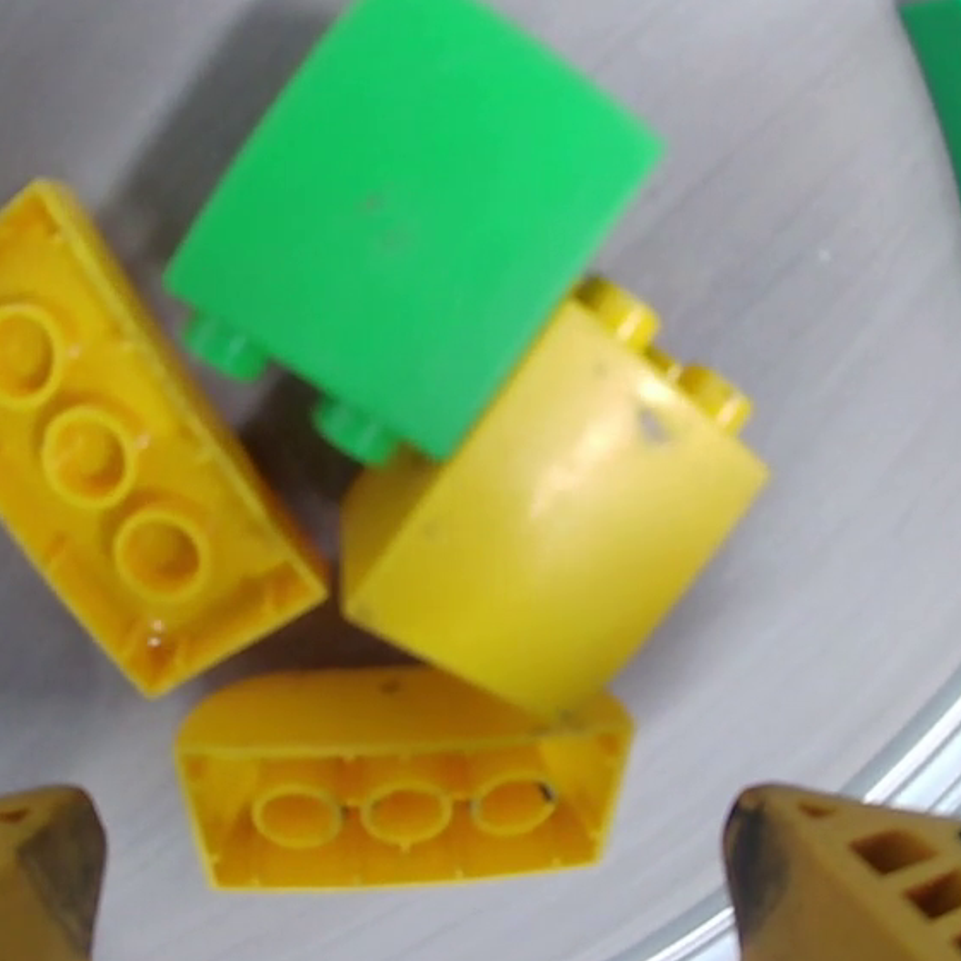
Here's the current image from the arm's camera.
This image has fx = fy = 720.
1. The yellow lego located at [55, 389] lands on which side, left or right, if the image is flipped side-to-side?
right
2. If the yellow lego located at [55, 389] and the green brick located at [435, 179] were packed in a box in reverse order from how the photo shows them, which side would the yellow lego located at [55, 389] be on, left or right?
right
